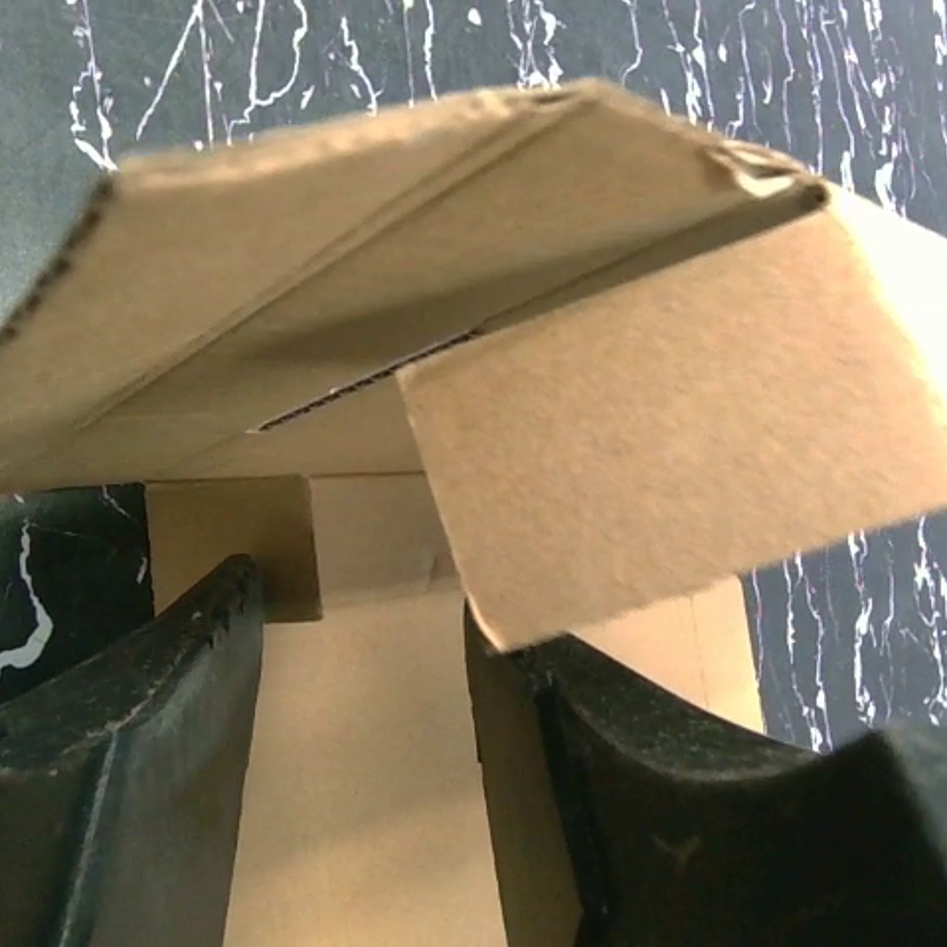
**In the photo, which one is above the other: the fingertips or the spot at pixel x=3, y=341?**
the spot at pixel x=3, y=341

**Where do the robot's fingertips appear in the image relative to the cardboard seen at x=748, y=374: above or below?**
below

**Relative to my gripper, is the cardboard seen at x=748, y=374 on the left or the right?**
right

